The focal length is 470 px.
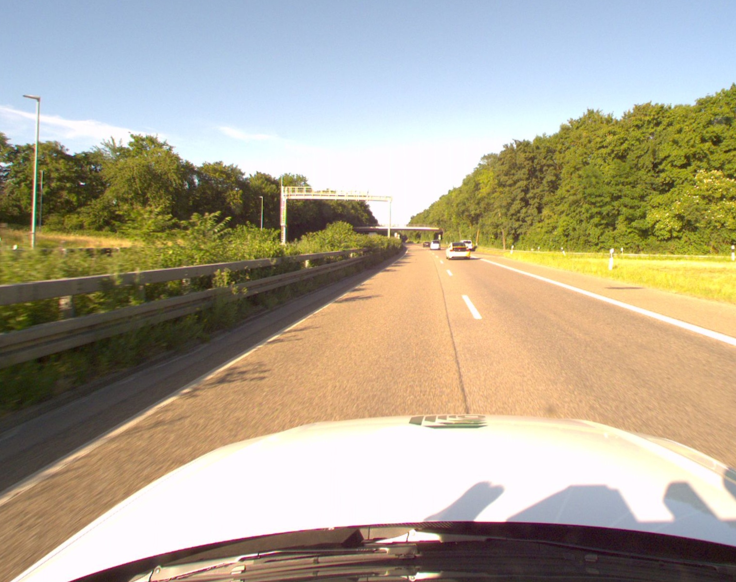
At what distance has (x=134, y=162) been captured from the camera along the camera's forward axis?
82027 mm

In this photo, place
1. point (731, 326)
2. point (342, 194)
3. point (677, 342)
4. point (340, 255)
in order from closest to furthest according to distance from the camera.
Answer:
point (677, 342)
point (731, 326)
point (340, 255)
point (342, 194)

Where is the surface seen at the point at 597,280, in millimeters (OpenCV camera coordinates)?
(8679, -326, 16403)

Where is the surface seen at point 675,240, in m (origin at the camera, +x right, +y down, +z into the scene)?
(27.08, -4.19, 36.98)

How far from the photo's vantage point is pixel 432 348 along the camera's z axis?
6.81 m

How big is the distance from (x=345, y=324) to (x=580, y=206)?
4467 centimetres

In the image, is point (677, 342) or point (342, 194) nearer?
point (677, 342)

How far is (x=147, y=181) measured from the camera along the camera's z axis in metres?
80.5

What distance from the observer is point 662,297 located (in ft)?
37.8

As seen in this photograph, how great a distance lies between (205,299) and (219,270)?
0.63 m

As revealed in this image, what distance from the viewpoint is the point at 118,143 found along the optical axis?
8464 cm

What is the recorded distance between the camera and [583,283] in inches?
610

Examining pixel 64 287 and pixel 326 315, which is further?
pixel 326 315

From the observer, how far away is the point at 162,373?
6164 mm

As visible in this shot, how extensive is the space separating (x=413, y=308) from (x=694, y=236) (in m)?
35.7

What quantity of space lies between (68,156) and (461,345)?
91007 millimetres

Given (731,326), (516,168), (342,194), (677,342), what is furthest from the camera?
(342,194)

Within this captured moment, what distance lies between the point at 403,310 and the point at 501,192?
52.9 metres

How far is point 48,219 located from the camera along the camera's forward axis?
7522 cm

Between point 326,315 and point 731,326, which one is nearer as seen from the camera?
point 731,326

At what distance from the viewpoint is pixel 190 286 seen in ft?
27.3

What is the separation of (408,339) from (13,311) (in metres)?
4.92

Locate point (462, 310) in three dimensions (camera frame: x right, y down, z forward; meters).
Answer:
(2.16, 0.41, 10.22)
